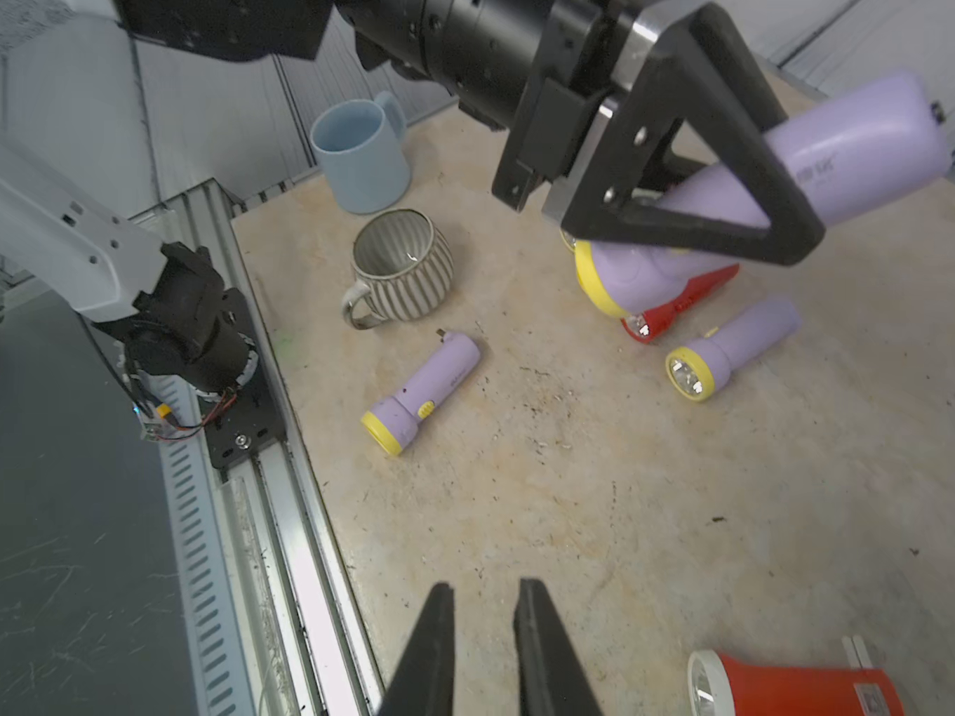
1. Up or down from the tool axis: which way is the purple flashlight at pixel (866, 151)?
up
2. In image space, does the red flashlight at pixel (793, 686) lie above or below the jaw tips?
below
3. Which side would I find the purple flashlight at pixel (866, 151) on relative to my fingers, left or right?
right
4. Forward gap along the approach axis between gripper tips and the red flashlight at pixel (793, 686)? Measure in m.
around 0.102 m
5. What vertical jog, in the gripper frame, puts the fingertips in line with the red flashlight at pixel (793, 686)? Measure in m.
0.223 m down
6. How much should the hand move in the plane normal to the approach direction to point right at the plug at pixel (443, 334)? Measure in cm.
4.9 cm to the left, then 12.8 cm down
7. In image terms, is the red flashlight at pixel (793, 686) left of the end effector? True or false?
false
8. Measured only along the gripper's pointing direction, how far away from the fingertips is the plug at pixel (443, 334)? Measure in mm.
around 345 mm
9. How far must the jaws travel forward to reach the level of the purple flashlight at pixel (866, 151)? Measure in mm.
around 90 mm
